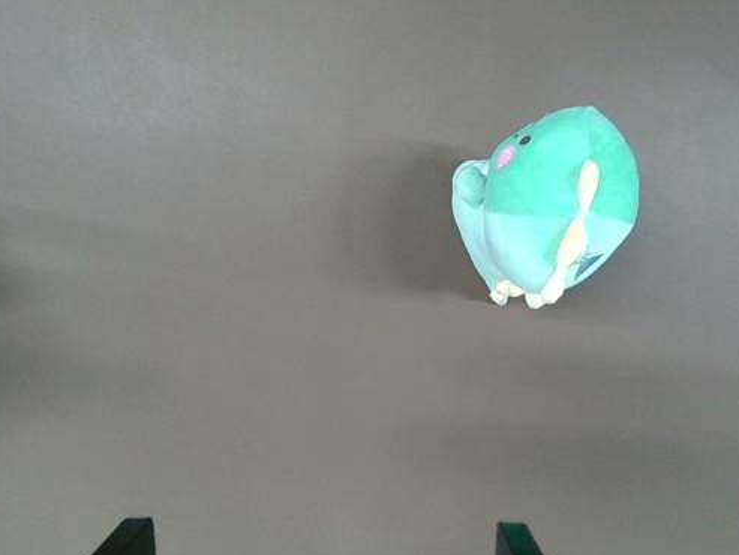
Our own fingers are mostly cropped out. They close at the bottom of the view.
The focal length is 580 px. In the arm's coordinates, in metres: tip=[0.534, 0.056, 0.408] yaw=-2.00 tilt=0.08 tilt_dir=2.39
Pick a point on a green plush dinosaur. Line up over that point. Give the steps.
Green plush dinosaur: at (543, 210)
Where the gripper would land: (364, 306)
Offset right in the image ≈ 0.121 m
Offset up in the image ≈ 0.091 m
Image right, in the arm's axes = (cos(yaw), sin(yaw)) = (cos(-2.00), sin(-2.00)) = (-0.416, -0.909)
Image up, in the arm's axes = (-sin(yaw), cos(yaw)) = (0.909, -0.416)
Move = offset right × image right + offset up × image up = 0.121 × (-0.416, -0.909) + 0.091 × (0.909, -0.416) = (0.032, -0.148) m
Goal = tip + move = (0.534, 0.056) + (0.032, -0.148) = (0.566, -0.092) m
Length of the move = √(0.032² + (-0.148)²) = 0.151 m
Lined up before moving (within 0.02 m)? 0.151 ≥ 0.02, so no
